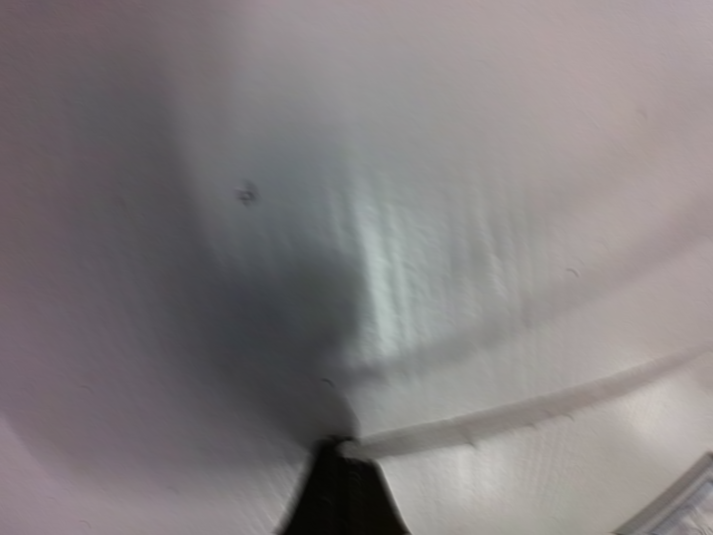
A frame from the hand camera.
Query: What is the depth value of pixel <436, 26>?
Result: Around 6.6cm.
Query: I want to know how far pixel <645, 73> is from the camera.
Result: It's about 7.8cm away.
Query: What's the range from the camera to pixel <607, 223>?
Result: Roughly 9.1cm.
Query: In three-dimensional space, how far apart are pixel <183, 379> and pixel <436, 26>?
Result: I get 9.5cm.
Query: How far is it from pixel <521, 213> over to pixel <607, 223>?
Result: About 3.3cm, straight-line.
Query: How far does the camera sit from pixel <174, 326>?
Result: Looks like 7.6cm.
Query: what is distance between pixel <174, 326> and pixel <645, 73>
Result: Estimated: 14.3cm.
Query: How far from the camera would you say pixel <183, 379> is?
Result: Around 8.1cm.
